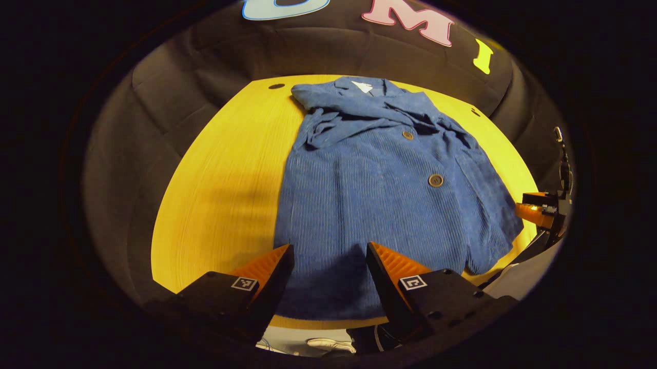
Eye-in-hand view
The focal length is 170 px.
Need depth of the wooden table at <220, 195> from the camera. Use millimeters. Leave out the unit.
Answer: 193
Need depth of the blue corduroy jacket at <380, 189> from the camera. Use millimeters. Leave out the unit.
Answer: 190
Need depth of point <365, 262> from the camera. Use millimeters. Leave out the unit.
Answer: 146
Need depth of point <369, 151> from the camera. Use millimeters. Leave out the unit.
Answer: 223
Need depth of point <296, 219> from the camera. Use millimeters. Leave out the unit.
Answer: 173
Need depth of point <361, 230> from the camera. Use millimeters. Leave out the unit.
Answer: 164
